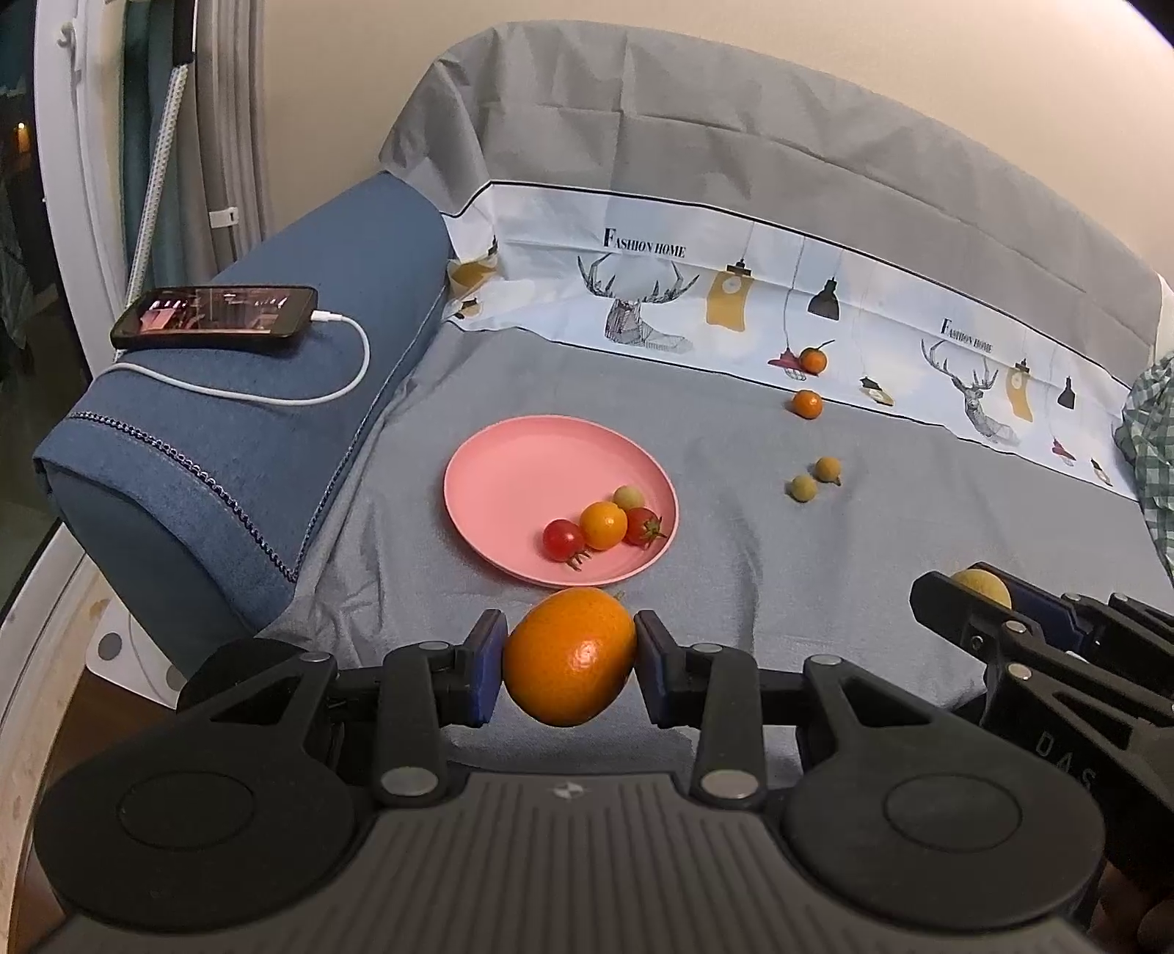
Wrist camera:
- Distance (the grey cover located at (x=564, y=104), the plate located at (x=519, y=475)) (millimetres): 548
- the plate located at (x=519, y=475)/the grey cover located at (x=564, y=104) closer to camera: plate
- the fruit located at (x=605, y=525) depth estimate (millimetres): 428
